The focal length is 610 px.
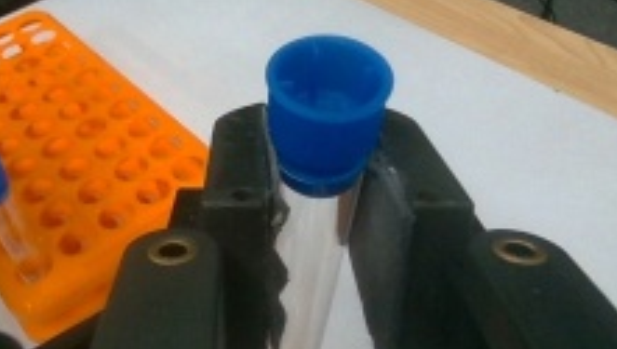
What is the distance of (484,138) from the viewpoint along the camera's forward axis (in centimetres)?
38.9

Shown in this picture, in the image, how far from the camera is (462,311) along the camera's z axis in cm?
7.6

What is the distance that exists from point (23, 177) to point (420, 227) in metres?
0.303

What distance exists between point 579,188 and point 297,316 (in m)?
0.304

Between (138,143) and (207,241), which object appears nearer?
(207,241)

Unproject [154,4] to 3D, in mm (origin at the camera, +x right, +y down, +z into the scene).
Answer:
(-136, -151, 517)

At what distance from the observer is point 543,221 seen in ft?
1.131

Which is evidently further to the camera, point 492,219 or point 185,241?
point 492,219

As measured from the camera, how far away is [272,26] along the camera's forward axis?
48.5 cm

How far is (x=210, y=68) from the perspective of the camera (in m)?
0.451

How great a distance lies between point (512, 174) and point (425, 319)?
0.307 meters

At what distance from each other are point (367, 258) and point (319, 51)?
3.2 centimetres

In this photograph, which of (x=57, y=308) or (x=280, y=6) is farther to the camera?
(x=280, y=6)

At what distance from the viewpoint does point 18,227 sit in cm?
24.9

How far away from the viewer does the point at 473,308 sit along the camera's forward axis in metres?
0.067

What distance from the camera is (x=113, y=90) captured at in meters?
0.365

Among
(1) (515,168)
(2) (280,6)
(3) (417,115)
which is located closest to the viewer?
(1) (515,168)

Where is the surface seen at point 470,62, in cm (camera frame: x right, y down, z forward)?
(11.5, -8.1, 44.2)

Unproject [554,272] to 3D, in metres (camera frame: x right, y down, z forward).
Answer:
(0.025, 0.010, 0.067)

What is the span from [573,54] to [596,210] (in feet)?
0.573

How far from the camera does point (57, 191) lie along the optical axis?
12.04 inches

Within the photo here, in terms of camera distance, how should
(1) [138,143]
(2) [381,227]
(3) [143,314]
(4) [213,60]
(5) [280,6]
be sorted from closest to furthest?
(3) [143,314]
(2) [381,227]
(1) [138,143]
(4) [213,60]
(5) [280,6]

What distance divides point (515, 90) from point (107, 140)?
26.9 centimetres
